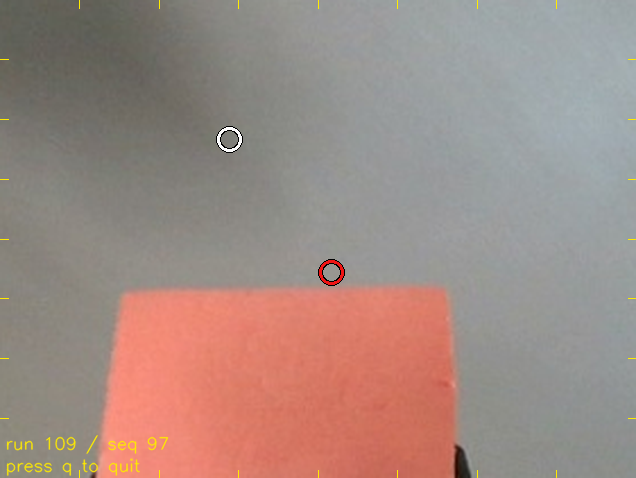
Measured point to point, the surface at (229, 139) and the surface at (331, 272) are 7.3 cm apart.
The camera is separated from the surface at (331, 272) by 38.1 cm.
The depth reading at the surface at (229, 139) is 35.8 cm.
